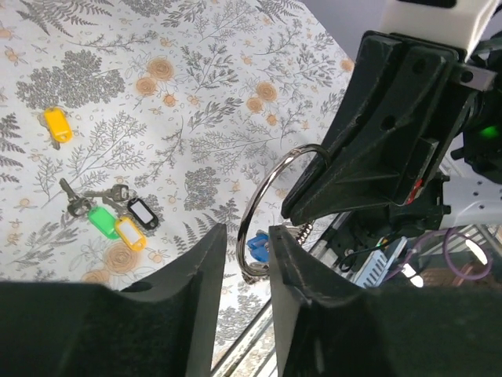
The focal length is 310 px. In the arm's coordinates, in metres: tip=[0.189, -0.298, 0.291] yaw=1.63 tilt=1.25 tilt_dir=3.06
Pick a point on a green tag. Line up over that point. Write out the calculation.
Green tag: pixel (102, 219)
Where the gripper would land: (160, 274)
Offset right in the picture ≈ -0.078 m
Offset up in the picture ≈ 0.063 m
Picture right, in the arm's axes = (cos(yaw), sin(yaw)) = (cos(1.63), sin(1.63)) = (-0.059, 0.998)
Picture up, in the arm's axes = (-sin(yaw), cos(yaw)) = (-0.998, -0.059)
Move = offset right * picture right + offset up * picture up = -0.078 * (-0.059, 0.998) + 0.063 * (-0.998, -0.059) = (-0.058, -0.082) m
Target = tip + move = (0.189, -0.298) + (-0.058, -0.082) = (0.131, -0.380) m
Length of the move = sqrt((-0.058)^2 + (-0.082)^2) = 0.100 m
Lined up to begin with (within 0.02 m)? 0.100 >= 0.02, so no
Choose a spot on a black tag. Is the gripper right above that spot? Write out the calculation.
Black tag: pixel (145, 216)
Where the gripper would land: (160, 274)
Offset right in the picture ≈ -0.028 m
Offset up in the picture ≈ 0.073 m
Picture right, in the arm's axes = (cos(yaw), sin(yaw)) = (cos(1.63), sin(1.63)) = (-0.059, 0.998)
Picture up, in the arm's axes = (-sin(yaw), cos(yaw)) = (-0.998, -0.059)
Move = offset right * picture right + offset up * picture up = -0.028 * (-0.059, 0.998) + 0.073 * (-0.998, -0.059) = (-0.071, -0.032) m
Target = tip + move = (0.189, -0.298) + (-0.071, -0.032) = (0.118, -0.330) m
Length of the move = sqrt((-0.071)^2 + (-0.032)^2) = 0.078 m
Lined up (within 0.02 m)? 0.078 >= 0.02, so no
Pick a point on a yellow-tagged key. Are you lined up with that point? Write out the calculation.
Yellow-tagged key: pixel (56, 121)
Where the gripper would land: (160, 274)
Offset right in the picture ≈ -0.150 m
Offset up in the picture ≈ 0.183 m
Picture right, in the arm's axes = (cos(yaw), sin(yaw)) = (cos(1.63), sin(1.63)) = (-0.059, 0.998)
Picture up, in the arm's axes = (-sin(yaw), cos(yaw)) = (-0.998, -0.059)
Move = offset right * picture right + offset up * picture up = -0.150 * (-0.059, 0.998) + 0.183 * (-0.998, -0.059) = (-0.174, -0.160) m
Target = tip + move = (0.189, -0.298) + (-0.174, -0.160) = (0.015, -0.458) m
Length of the move = sqrt((-0.174)^2 + (-0.160)^2) = 0.236 m
Lined up (within 0.02 m)? 0.236 >= 0.02, so no
